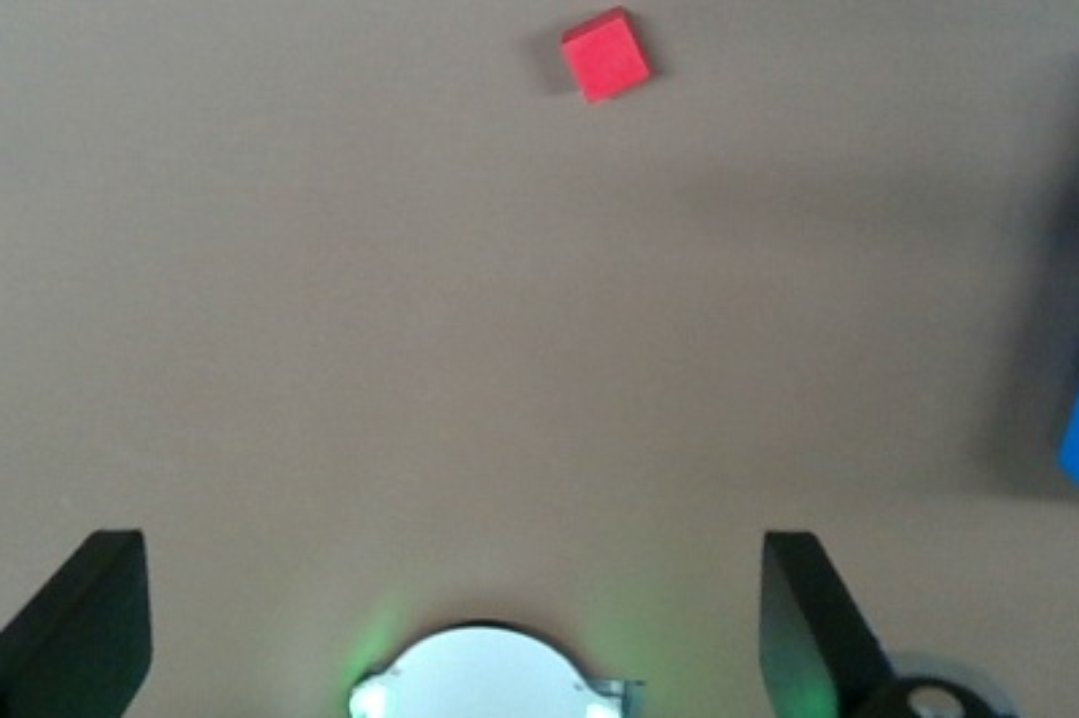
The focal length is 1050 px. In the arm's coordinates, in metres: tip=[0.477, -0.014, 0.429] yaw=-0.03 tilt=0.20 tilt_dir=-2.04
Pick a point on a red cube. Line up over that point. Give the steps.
Red cube: at (606, 57)
Where the gripper would land: (568, 113)
Error right in the picture: about 0.020 m
Error up in the picture: about 0.032 m
Picture right, in the arm's axes = (cos(yaw), sin(yaw)) = (cos(-0.03), sin(-0.03)) = (1.000, -0.030)
Picture up, in the arm's axes = (-sin(yaw), cos(yaw)) = (0.030, 1.000)
Move = error right * picture right + error up * picture up = 0.020 * (1.000, -0.030) + 0.032 * (0.030, 1.000) = (0.021, 0.031) m
New position = tip + move = (0.477, -0.014) + (0.021, 0.031) = (0.498, 0.017) m
Length of the move = sqrt(0.021^2 + 0.031^2) = 0.037 m
Lined up before moving (within 0.02 m)? 0.037 >= 0.02, so no
